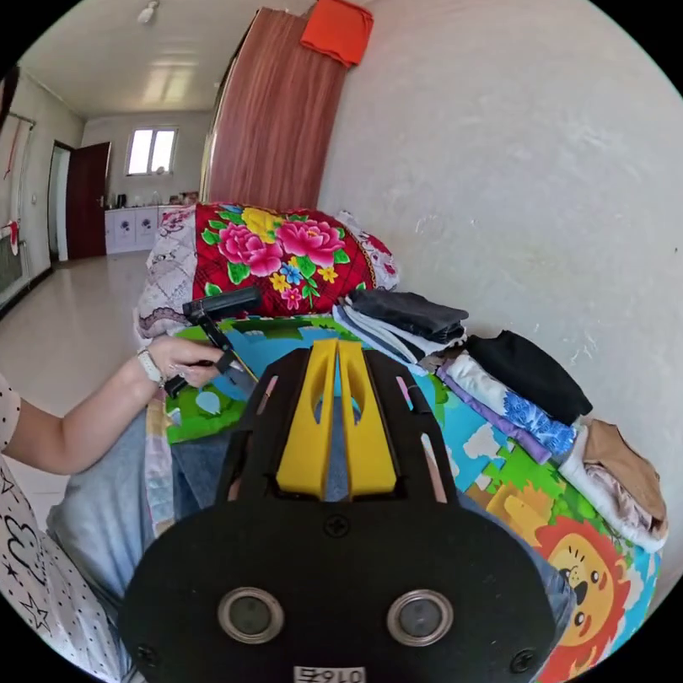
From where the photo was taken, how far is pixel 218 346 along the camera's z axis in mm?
453

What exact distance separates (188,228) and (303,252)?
0.537 metres

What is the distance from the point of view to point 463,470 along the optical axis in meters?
0.478

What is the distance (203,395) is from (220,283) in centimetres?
41.9

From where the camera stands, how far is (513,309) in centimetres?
91.2

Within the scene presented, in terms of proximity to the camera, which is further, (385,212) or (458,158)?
(385,212)

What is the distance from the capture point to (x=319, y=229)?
3.742ft

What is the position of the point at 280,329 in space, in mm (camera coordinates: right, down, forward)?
(-228, -46, 853)

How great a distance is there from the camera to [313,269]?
1.017m

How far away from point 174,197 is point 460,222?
16.113 ft

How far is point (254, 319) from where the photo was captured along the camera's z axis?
855mm

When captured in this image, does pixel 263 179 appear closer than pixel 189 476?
No

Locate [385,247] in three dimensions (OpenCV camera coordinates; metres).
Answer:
(0.258, -0.542, 1.282)

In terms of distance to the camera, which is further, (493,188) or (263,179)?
(263,179)

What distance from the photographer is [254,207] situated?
3.628 feet

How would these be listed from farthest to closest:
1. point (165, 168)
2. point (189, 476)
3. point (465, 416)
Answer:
point (165, 168)
point (465, 416)
point (189, 476)

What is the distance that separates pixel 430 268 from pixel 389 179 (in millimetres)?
640

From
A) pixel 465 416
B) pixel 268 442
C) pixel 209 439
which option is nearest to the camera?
pixel 268 442

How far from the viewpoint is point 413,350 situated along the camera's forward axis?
0.783 m

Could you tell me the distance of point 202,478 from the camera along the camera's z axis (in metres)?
0.309

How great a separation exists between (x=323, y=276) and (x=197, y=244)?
1.831 ft

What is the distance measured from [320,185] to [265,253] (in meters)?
1.132

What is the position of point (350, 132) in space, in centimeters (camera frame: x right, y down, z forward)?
(8.0, -156.0, 135.0)
